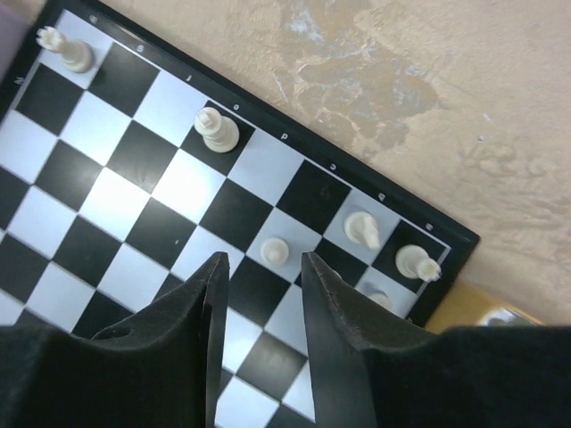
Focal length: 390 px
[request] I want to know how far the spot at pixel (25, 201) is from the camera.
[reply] 8.5 inches from the camera.
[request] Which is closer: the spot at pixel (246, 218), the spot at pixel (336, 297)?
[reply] It's the spot at pixel (336, 297).
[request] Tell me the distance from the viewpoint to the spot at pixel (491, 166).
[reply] Approximately 9.3 inches.
